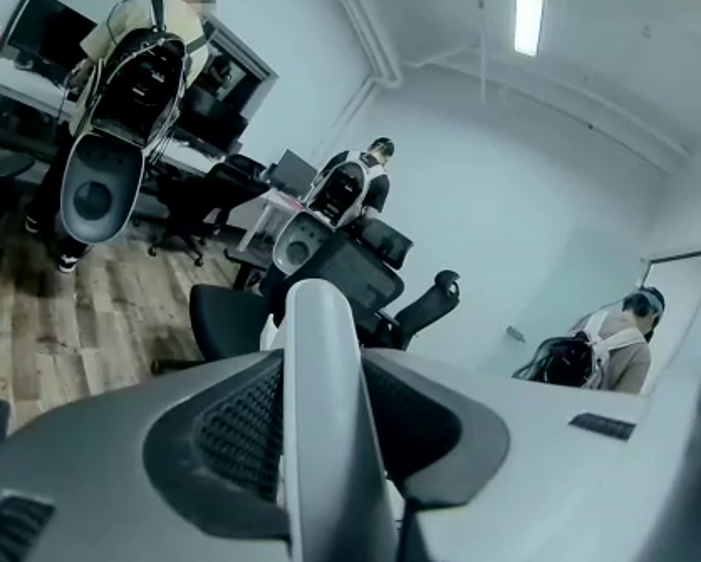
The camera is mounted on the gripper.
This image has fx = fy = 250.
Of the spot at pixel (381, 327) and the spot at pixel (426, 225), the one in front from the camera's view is the spot at pixel (381, 327).
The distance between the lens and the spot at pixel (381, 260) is 130 cm.
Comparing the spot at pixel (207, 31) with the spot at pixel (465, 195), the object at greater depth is the spot at pixel (465, 195).
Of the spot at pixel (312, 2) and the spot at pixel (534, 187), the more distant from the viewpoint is the spot at pixel (534, 187).
